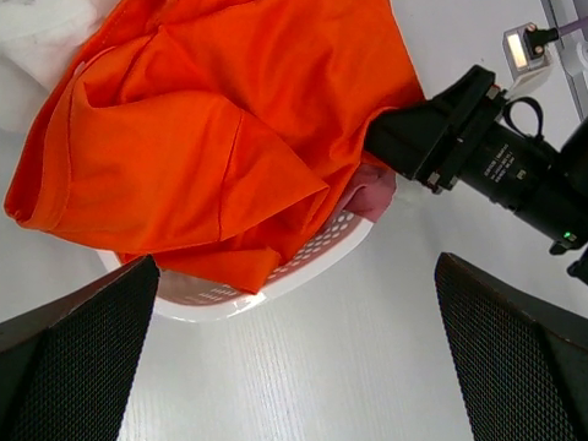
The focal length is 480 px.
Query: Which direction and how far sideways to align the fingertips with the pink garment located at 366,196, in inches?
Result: 2.3 inches right
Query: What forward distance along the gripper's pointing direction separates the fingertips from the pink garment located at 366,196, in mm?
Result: About 176 millimeters
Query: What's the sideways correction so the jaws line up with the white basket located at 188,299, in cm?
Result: 7.6 centimeters left
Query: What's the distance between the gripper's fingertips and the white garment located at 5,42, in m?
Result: About 0.215 meters
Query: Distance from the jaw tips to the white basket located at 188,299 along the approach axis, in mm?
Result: About 81 millimeters
